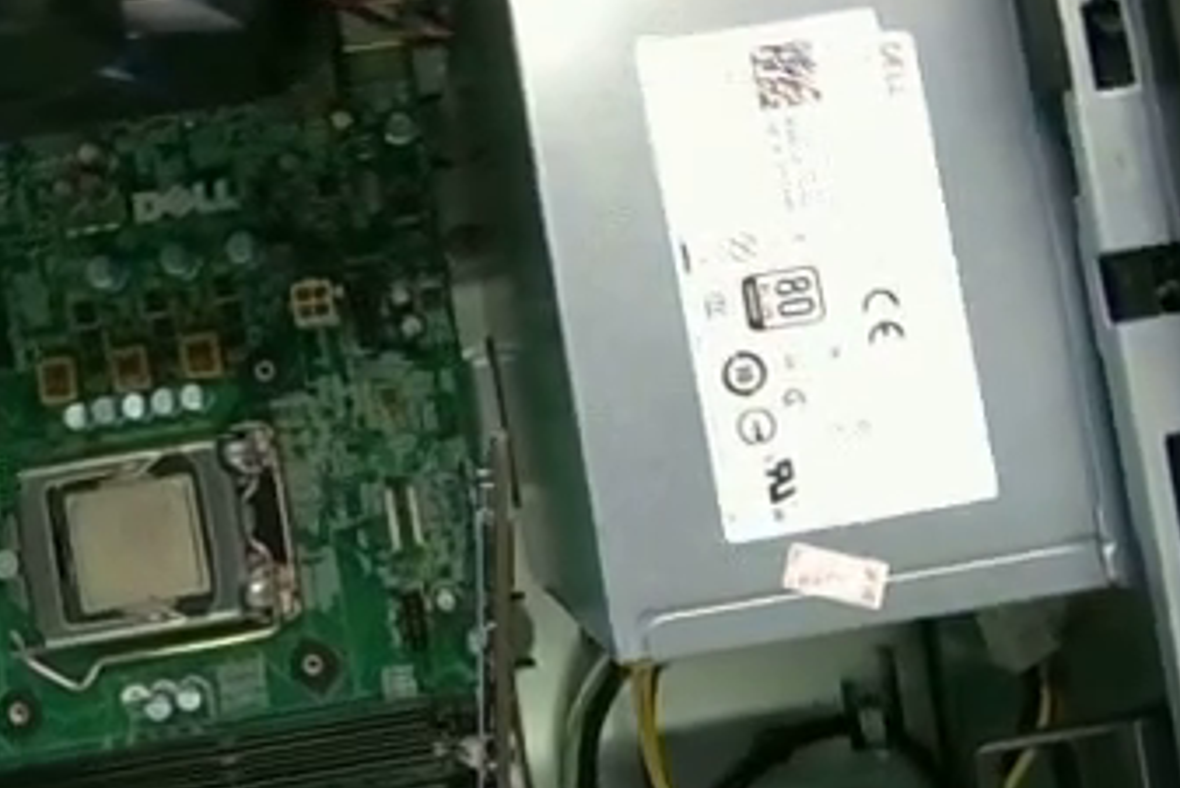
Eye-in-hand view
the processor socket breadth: 6.6 cm.
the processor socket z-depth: 34.4 cm.
